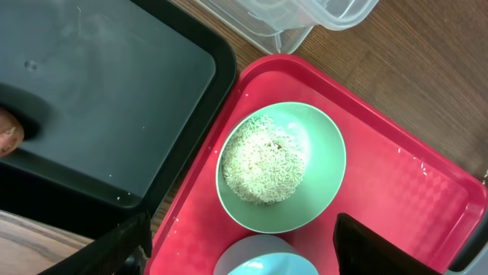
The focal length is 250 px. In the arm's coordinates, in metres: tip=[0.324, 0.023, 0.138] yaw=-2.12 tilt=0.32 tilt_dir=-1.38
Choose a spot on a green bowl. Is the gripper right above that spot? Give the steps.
Green bowl: at (273, 218)
Spot straight below the gripper: (207, 140)
Offset right in the image ≈ 0.060 m
Offset up in the image ≈ -0.078 m
Image right, in the arm's axes = (cos(yaw), sin(yaw)) = (cos(-2.12), sin(-2.12)) = (-0.522, -0.853)
Image up, in the arm's axes = (-sin(yaw), cos(yaw)) = (0.853, -0.522)
Move = offset right × image right + offset up × image up = 0.060 × (-0.522, -0.853) + (-0.078) × (0.853, -0.522) = (-0.098, -0.010) m
Goal = tip + move = (0.324, 0.023) + (-0.098, -0.010) = (0.226, 0.013) m
Length of the move = √((-0.098)² + (-0.010)²) = 0.099 m
Lined up (within 0.02 m)? 0.099 ≥ 0.02, so no
